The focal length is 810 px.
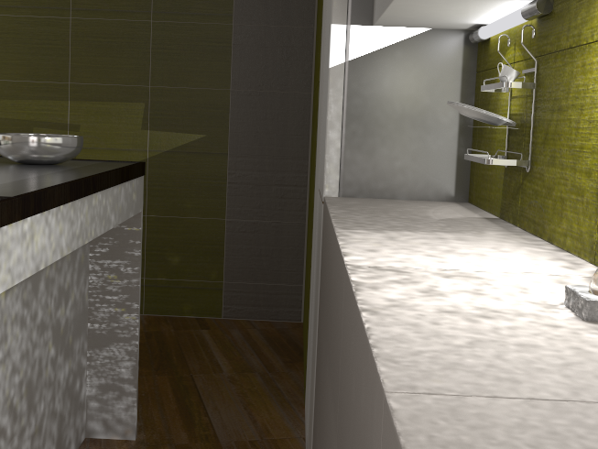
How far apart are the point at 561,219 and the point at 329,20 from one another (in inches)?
51.4

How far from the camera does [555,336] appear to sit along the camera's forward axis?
0.98 metres

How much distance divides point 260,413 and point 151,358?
971 millimetres

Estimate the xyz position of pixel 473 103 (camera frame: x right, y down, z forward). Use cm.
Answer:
(55, -39, 258)

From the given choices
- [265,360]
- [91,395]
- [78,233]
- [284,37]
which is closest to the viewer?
[78,233]

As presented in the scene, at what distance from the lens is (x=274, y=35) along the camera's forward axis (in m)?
5.13

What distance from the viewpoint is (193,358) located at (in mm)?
4466

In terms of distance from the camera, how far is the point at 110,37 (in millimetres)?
5130

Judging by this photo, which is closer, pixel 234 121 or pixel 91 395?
pixel 91 395

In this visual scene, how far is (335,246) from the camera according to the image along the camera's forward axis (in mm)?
1742

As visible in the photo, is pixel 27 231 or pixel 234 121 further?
pixel 234 121

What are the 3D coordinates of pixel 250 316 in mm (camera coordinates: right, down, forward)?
(-320, 603, 5363)

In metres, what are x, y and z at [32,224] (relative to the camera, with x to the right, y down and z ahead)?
(-0.62, 0.00, 1.88)

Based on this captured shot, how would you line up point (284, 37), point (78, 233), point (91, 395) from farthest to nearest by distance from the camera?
1. point (284, 37)
2. point (91, 395)
3. point (78, 233)

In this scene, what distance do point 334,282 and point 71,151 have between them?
4.78 ft

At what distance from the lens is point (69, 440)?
3086mm

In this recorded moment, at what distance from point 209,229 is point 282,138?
2.49 feet

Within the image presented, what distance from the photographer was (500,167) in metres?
2.22

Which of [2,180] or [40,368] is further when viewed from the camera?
[40,368]

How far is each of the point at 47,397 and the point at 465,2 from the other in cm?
187

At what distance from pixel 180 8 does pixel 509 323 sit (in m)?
4.45

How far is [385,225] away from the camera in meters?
1.94

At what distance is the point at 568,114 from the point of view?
5.50ft
